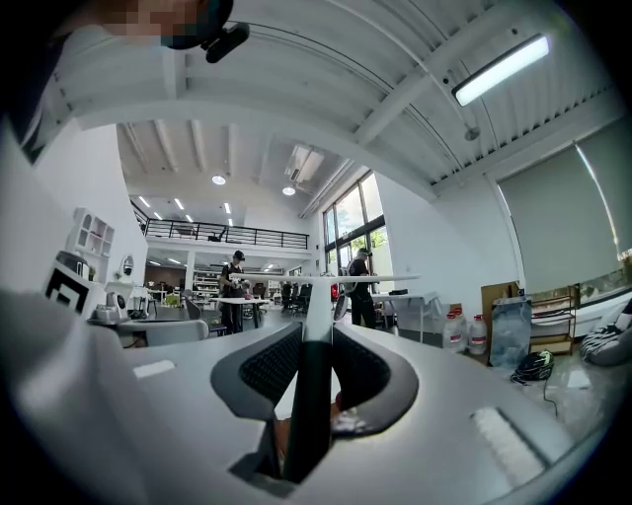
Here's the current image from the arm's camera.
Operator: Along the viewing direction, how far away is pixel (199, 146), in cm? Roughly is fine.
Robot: approx. 387 centimeters
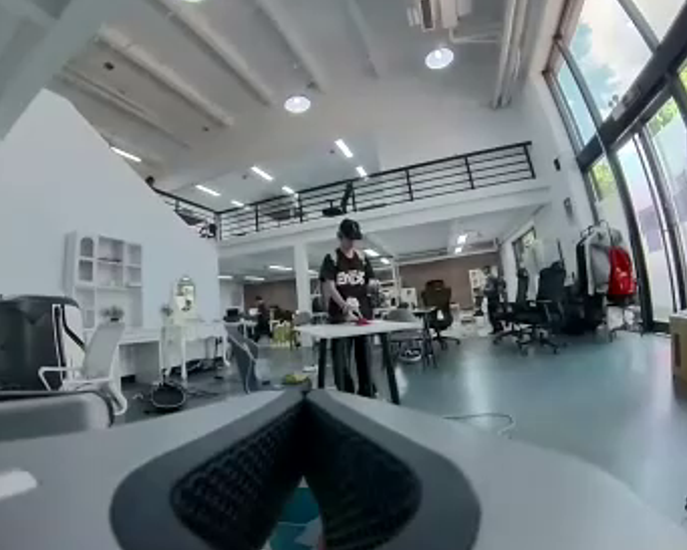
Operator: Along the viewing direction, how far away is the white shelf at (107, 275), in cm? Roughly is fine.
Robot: approx. 295 centimeters
